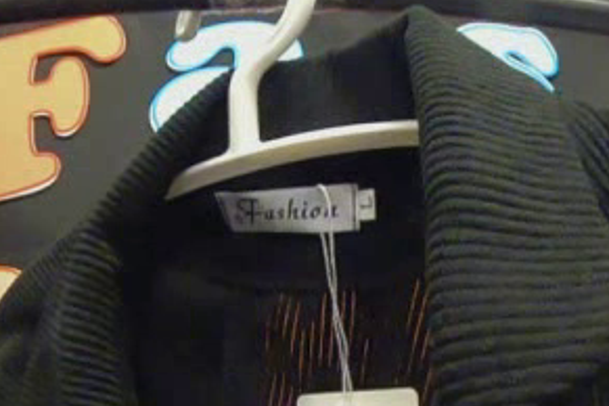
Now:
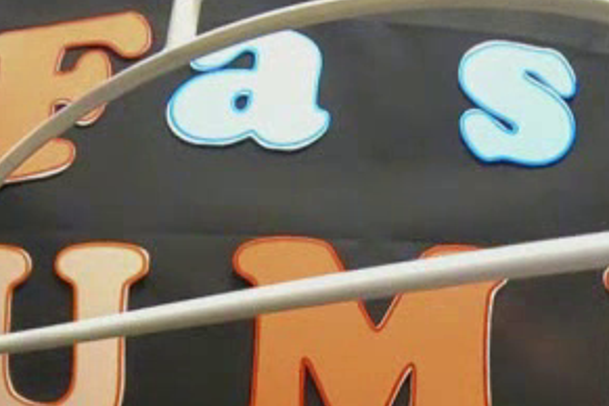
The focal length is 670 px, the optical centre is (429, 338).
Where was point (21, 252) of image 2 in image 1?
[18, 272]
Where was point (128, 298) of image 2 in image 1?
hidden
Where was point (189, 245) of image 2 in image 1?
hidden
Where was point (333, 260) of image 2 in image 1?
hidden
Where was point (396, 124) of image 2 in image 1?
hidden
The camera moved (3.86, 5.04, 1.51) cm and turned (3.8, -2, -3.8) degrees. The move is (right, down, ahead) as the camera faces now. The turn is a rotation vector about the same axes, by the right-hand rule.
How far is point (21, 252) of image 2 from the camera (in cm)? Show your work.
Match in image 1: (18, 272)
Lens distortion: too large to triangulate
Estimated depth ≈ 79.1 cm
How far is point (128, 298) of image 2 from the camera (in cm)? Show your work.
Match in image 1: hidden, so can't triangulate
Estimated depth ≈ 82.9 cm
